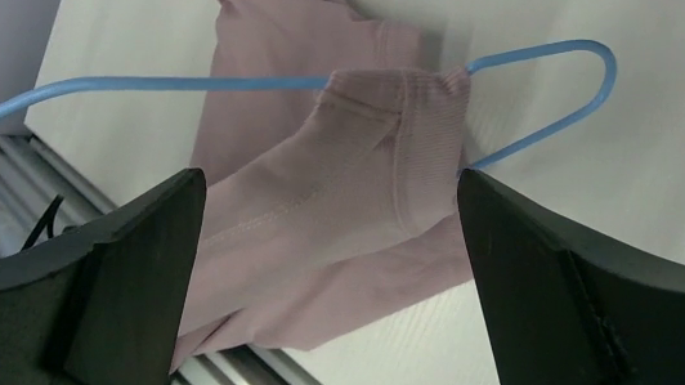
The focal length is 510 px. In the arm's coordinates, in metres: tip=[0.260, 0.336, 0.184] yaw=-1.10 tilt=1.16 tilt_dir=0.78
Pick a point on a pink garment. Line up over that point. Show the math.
Pink garment: pixel (332, 231)
Going straight down, the gripper lands at: (503, 197)
Offset right in the image ≈ -0.065 m
Offset up in the image ≈ -0.017 m
Image right, in the arm's axes = (cos(yaw), sin(yaw)) = (cos(-1.10), sin(-1.10)) = (0.454, -0.891)
Image up, in the arm's axes = (-sin(yaw), cos(yaw)) = (0.891, 0.454)
Move = offset right × image right + offset up × image up = -0.065 × (0.454, -0.891) + (-0.017) × (0.891, 0.454) = (-0.045, 0.050) m
Goal = tip + move = (0.260, 0.336) + (-0.045, 0.050) = (0.215, 0.386) m
Length of the move = √((-0.045)² + 0.050²) = 0.067 m
Lined up before moving (within 0.02 m)? 0.067 ≥ 0.02, so no
